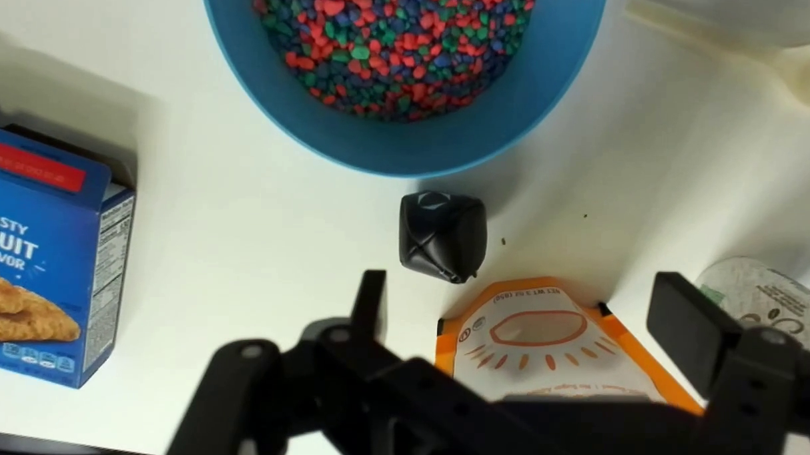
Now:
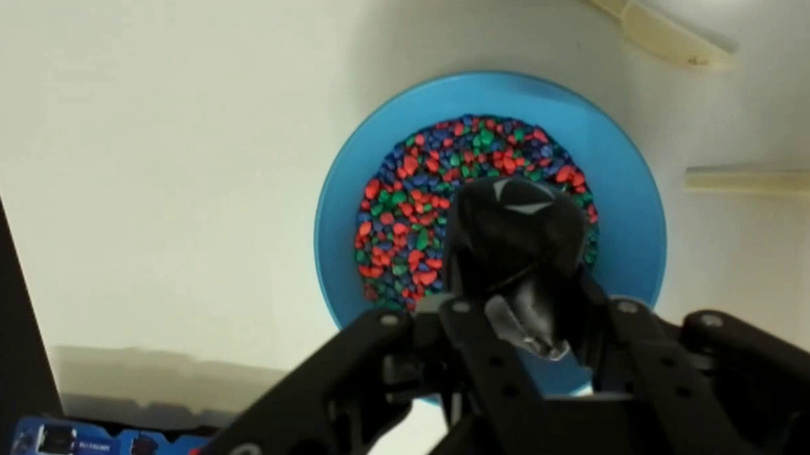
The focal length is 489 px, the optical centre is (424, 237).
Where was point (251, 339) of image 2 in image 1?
[94, 37]
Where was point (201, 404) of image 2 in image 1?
[15, 104]
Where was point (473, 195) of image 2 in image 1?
moved
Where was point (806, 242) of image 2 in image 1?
[699, 102]
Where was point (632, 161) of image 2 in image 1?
out of view
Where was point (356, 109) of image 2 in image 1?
out of view
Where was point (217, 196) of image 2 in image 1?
out of view
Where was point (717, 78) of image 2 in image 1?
out of view
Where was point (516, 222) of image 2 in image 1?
moved
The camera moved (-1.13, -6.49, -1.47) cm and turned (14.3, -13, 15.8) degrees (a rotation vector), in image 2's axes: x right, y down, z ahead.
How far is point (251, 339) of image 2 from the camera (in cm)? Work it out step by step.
Same point in image 1: (94, 37)
Lens distortion: small
With the camera's turn undone = (94, 37) rotated by (-14.3, 13, -15.8) degrees = (227, 249)
Shift in y = 249 - 339 = -90 px
Pixels from centre = 249 - 237 = 12 px
Depth = (focal length · move down - pixels from centre · move ahead) / shift = (489 · (-6.49) - 12 · (-1.47)) / (-90) = (-3173.61 - (-17.64)) / (-90) = -3155.97 / (-90) = 35.1 cm
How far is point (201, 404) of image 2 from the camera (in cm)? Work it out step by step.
Same point in image 1: (15, 104)
Lens distortion: small
With the camera's turn undone = (15, 104) rotated by (-14.3, 13, -15.8) degrees = (176, 322)
Shift in y = 322 - 404 = -82 px
Pixels from centre = 322 - 237 = 85 px
Depth = (focal length · move down - pixels from centre · move ahead) / shift = (489 · (-6.49) - 85 · (-1.47)) / (-82) = (-3173.61 - (-124.95)) / (-82) = -3048.66 / (-82) = 37.2 cm
